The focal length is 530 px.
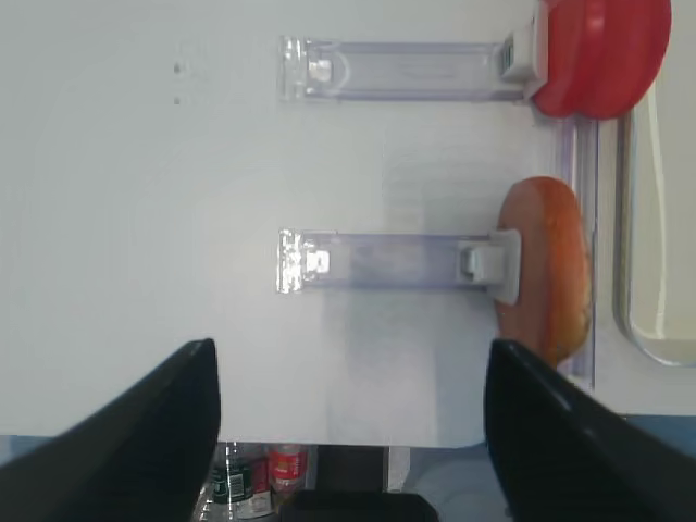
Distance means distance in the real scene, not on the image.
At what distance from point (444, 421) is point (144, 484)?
0.868ft

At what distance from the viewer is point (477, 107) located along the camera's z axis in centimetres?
32.0

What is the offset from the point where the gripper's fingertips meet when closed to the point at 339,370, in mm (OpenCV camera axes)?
(-7, 53, 200)

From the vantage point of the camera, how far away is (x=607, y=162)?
319mm

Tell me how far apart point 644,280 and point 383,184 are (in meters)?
0.165

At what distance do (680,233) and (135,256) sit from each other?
12.83 inches

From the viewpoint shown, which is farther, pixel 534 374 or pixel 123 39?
pixel 123 39

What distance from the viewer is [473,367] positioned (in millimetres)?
320

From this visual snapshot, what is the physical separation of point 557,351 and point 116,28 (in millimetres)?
302

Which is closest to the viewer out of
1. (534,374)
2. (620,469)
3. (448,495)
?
(620,469)

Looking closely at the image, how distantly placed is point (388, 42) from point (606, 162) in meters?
0.148

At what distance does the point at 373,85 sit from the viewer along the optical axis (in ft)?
1.049

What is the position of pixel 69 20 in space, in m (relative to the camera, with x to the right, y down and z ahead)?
(-0.169, -0.130, 0.323)

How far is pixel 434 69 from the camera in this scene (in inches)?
12.56

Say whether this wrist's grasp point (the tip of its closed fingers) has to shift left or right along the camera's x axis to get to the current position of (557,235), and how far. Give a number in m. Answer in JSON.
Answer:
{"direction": "right", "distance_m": 0.087}

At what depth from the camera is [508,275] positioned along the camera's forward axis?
0.885ft

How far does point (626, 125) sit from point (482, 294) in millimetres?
130

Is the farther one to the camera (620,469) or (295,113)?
(295,113)

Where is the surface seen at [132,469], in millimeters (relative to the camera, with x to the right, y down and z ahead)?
(-31, 33, 77)

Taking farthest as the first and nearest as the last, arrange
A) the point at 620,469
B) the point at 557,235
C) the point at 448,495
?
the point at 448,495 > the point at 557,235 > the point at 620,469

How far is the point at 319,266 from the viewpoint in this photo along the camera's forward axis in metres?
0.321

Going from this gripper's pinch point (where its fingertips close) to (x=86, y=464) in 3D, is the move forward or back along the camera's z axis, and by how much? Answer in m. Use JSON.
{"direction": "back", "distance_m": 0.051}

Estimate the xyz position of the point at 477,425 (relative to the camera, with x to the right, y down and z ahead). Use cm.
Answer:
(7.7, 11.3, 32.1)

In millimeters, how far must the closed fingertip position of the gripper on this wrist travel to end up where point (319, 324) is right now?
203

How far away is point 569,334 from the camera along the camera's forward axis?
0.226m

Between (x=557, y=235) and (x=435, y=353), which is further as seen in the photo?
(x=435, y=353)

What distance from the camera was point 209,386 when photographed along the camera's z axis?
0.113 meters
